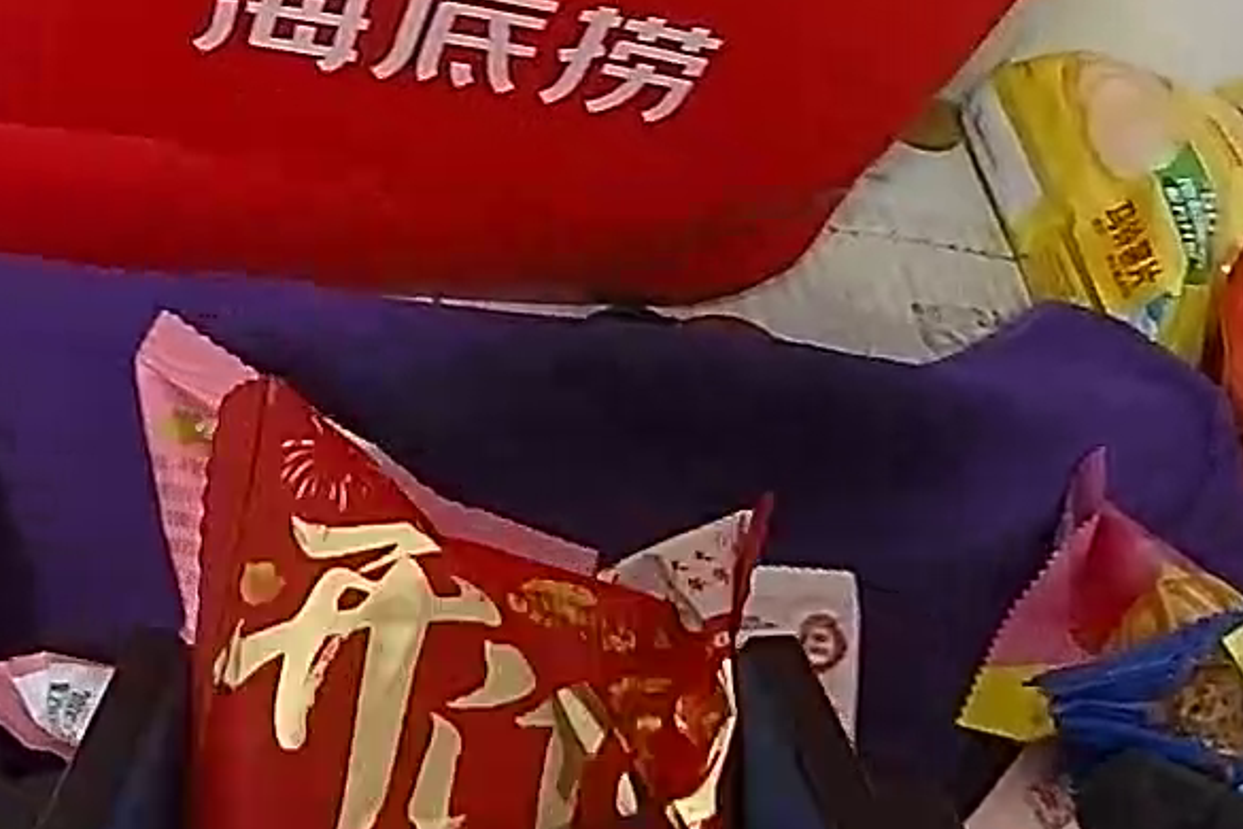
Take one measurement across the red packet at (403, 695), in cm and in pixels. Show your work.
Physical size ≈ 4.7 cm
Endpoints: (194, 642), (723, 778)
Size in pixels = √((723 − 194)² + (778 − 642)²) = 546 px
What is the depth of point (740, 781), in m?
0.107
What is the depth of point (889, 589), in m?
0.295
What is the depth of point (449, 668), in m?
0.103
